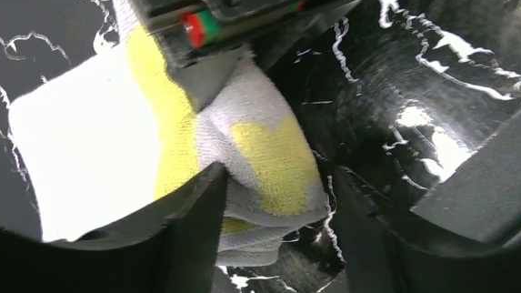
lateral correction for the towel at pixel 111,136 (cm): left: 10.2
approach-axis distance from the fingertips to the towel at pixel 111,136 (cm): 5.0
